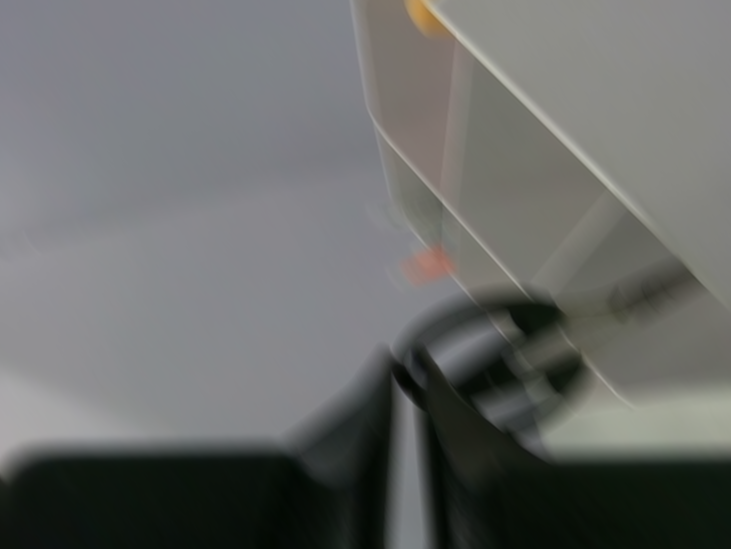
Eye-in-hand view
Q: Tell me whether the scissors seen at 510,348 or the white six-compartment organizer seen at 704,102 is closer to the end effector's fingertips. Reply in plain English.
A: The scissors sits closer.
